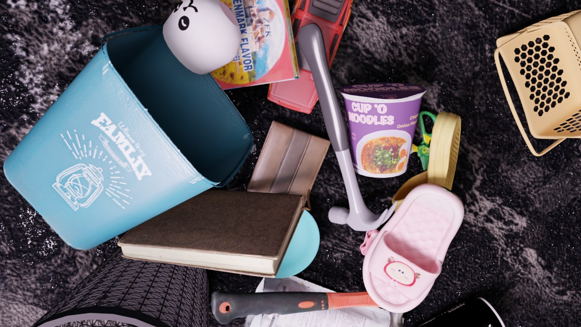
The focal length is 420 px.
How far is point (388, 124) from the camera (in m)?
0.55
